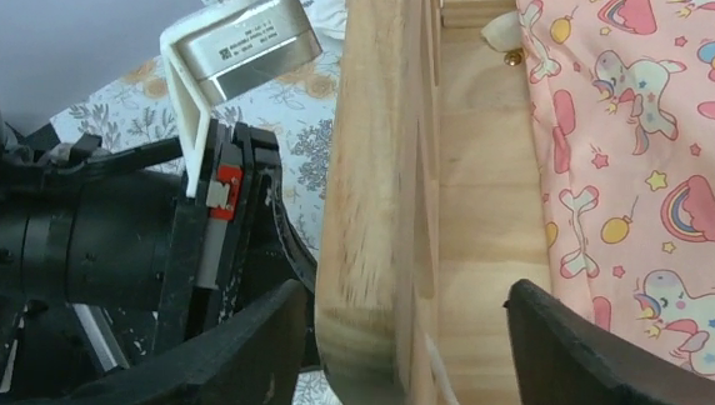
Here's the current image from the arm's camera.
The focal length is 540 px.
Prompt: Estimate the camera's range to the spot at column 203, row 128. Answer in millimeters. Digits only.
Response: 184

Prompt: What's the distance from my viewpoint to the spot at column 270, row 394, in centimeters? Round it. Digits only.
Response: 11

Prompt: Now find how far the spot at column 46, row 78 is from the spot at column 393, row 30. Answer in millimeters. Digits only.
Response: 588

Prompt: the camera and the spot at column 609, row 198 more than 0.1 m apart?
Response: Yes.

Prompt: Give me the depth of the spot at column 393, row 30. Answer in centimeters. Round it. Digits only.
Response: 13

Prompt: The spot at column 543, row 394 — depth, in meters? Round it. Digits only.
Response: 0.10

